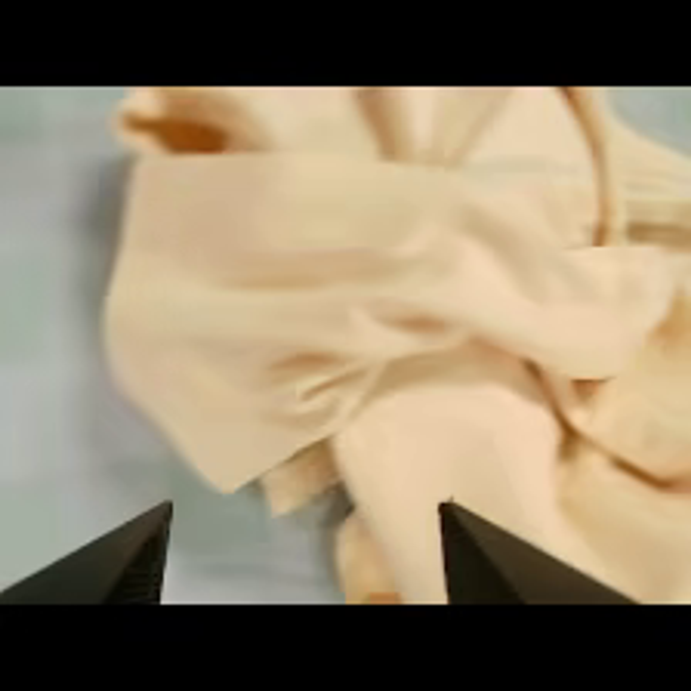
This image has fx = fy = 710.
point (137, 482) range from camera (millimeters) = 289
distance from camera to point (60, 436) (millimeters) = 281
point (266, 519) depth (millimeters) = 302
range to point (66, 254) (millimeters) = 281
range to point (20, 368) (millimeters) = 277
